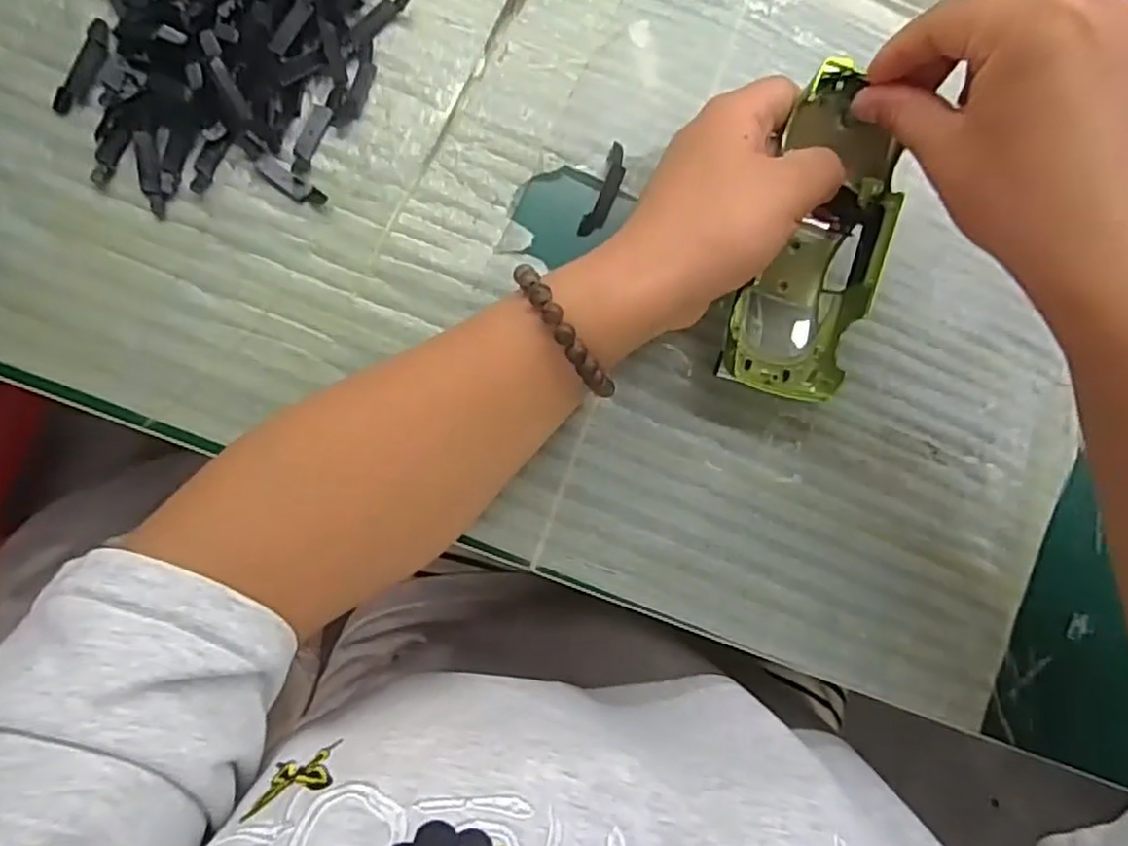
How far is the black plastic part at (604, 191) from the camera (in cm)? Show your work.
Edges: (622, 145), (584, 237)
True size ≈ 4.4 cm
Size in pixels = sqrt((622 - 584)^2 + (237 - 145)^2) = 100 px
Focal length ≈ 710 px
Depth = focal length * true size / size in pixels = 710 * 4.4 / 100 = 31.2 cm
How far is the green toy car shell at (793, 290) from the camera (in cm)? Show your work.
Edges: (864, 72), (773, 395)
True size ≈ 14.4 cm
Size in pixels = sqrt((864 - 773)^2 + (395 - 72)^2) = 336 px
Depth = focal length * true size / size in pixels = 710 * 14.4 / 336 = 30.4 cm
